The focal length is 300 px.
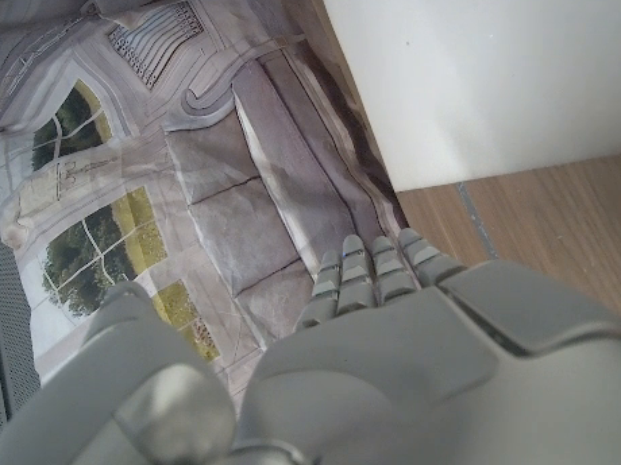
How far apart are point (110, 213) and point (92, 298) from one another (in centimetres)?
15.4

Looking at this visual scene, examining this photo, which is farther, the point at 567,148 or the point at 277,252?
the point at 277,252

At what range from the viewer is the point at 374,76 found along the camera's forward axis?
1.261 feet

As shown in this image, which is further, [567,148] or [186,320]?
[186,320]

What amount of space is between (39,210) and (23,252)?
0.288 ft

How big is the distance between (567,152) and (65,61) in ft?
3.136

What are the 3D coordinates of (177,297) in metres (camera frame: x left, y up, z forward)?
(0.239, -0.109, 0.549)

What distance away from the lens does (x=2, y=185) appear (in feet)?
2.328

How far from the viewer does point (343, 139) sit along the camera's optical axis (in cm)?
60.0

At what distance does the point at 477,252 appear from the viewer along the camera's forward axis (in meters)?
0.291

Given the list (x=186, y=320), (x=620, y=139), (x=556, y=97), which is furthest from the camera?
(x=186, y=320)

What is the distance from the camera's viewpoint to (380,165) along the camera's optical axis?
60.8 cm

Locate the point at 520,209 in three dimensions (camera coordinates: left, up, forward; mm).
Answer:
(-147, 15, 206)

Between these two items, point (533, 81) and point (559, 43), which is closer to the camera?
point (559, 43)

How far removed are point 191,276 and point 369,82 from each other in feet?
1.395

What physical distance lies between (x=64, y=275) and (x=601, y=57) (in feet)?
2.563

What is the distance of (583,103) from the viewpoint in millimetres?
133

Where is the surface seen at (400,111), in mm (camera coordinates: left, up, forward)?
(-103, 127, 344)

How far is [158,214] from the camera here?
0.580 m

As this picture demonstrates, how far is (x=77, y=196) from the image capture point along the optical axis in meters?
0.612

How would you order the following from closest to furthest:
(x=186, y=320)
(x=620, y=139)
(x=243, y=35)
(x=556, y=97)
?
(x=620, y=139), (x=556, y=97), (x=186, y=320), (x=243, y=35)

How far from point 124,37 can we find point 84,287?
0.503 metres

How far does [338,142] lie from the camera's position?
599mm
